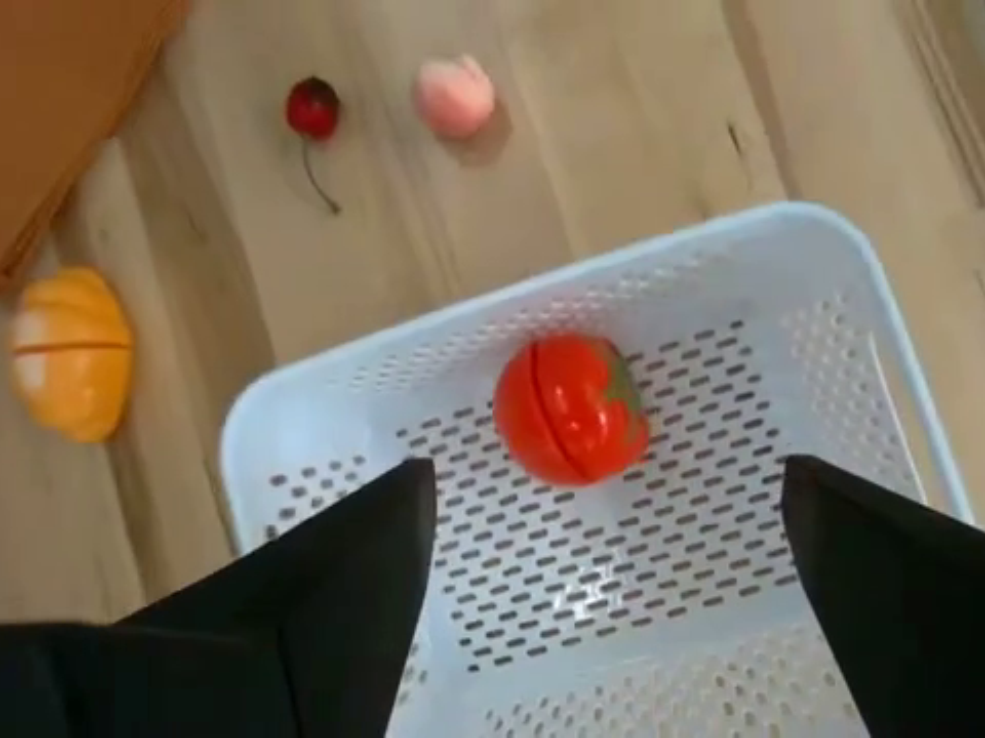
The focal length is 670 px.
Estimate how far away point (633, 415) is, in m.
0.23
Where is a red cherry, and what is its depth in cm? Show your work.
Location: (310, 101)
Opposite edges: (304, 136), (322, 81)
Apparent span = sqrt((322 - 304)**2 + (136 - 81)**2) = 58 px
Physical span ~ 2.3 cm
Depth = focal length * physical span / apparent span = 670 * 2.3 / 58 = 26.6 cm
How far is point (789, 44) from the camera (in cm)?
26.6
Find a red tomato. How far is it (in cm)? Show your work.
Location: (571, 421)
Opposite edges: (543, 338), (591, 482)
Apparent span = sqrt((591 - 543)**2 + (482 - 338)**2) = 152 px
Physical span ~ 5.2 cm
Depth = focal length * physical span / apparent span = 670 * 5.2 / 152 = 22.9 cm
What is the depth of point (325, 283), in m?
0.28
